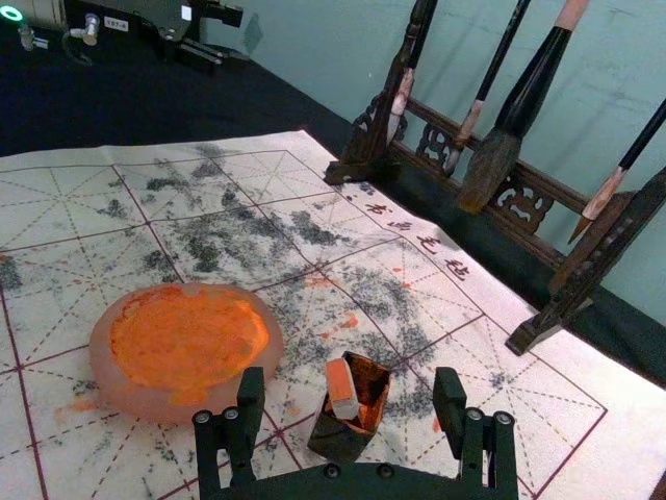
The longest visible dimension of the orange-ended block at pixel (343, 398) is 0.026 m.
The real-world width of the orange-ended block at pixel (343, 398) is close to 0.011 m.
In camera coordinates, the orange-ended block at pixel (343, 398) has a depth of 0.168 m.
